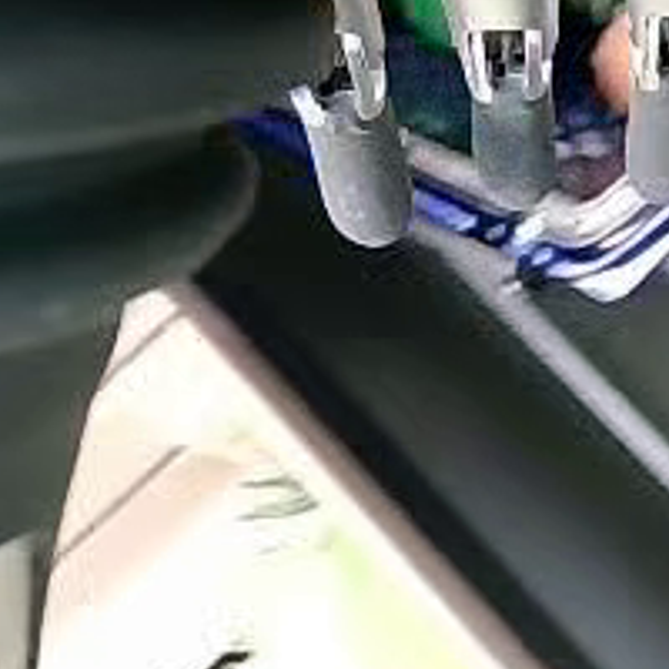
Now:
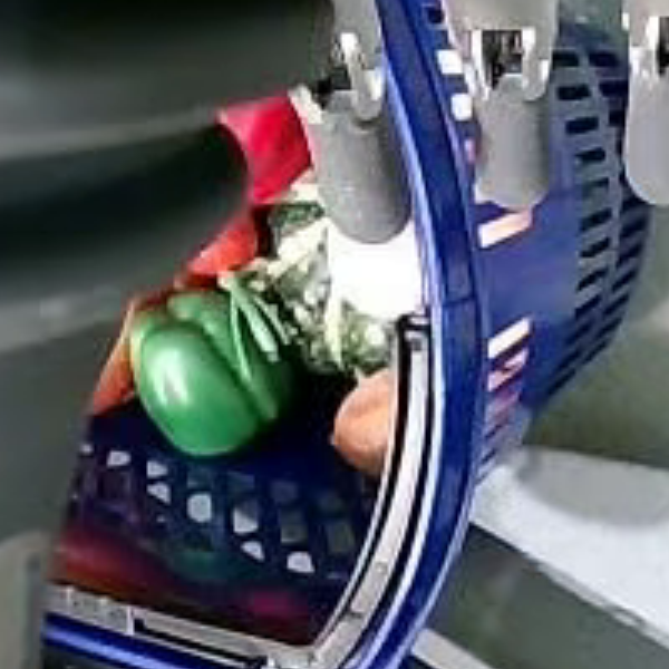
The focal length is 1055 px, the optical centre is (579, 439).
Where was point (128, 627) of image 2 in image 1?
hidden
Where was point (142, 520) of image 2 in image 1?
hidden
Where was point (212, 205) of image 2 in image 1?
on the gripper
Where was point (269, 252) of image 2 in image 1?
out of view
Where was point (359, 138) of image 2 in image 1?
on the gripper
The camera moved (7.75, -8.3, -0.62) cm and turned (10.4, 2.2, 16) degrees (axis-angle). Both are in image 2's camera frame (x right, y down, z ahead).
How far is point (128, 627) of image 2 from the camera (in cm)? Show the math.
Same point in image 1: hidden, so can't triangulate
Estimated depth ≈ 46.5 cm
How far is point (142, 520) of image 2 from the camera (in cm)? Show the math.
Same point in image 1: hidden, so can't triangulate
Estimated depth ≈ 54.7 cm
